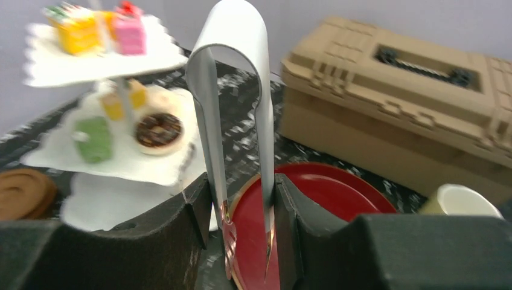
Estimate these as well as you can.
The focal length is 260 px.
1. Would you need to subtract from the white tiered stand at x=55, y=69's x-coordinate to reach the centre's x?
no
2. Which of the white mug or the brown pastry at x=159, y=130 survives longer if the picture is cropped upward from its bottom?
the brown pastry
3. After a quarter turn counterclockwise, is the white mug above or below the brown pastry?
above
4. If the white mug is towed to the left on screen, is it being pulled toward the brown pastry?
yes
